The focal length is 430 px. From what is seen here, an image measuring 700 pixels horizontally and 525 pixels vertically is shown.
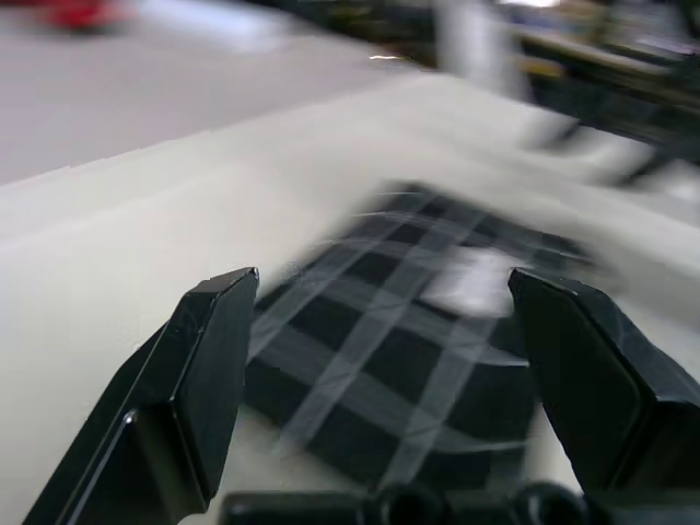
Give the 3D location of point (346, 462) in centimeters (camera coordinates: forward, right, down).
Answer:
(15.0, -0.1, 6.9)

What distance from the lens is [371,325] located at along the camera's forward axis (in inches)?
8.06

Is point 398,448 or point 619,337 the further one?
point 398,448

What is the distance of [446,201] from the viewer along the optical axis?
0.318 meters

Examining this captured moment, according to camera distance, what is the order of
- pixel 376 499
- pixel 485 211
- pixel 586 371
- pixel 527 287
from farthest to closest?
pixel 485 211 → pixel 527 287 → pixel 586 371 → pixel 376 499

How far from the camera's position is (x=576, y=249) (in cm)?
30.5

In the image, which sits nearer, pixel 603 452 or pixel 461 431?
pixel 603 452

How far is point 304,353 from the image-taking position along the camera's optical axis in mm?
183

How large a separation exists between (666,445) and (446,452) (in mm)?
110

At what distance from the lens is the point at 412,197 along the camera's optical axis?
312 mm

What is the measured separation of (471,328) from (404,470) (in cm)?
8.9

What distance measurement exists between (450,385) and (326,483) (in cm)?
7.1

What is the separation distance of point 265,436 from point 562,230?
27.3 centimetres

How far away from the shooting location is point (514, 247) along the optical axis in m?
0.287

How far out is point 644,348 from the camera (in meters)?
0.066

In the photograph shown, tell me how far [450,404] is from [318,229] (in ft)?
0.417

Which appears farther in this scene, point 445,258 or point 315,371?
point 445,258

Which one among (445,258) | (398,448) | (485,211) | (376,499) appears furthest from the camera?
(485,211)

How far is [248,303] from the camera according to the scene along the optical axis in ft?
0.326

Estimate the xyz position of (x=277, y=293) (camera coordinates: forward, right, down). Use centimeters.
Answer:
(20.7, -3.5, 1.4)

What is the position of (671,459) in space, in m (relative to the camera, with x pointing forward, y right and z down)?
(0.060, 0.046, 0.028)

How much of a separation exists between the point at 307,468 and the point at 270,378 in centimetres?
3.9

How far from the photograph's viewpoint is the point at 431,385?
184 millimetres
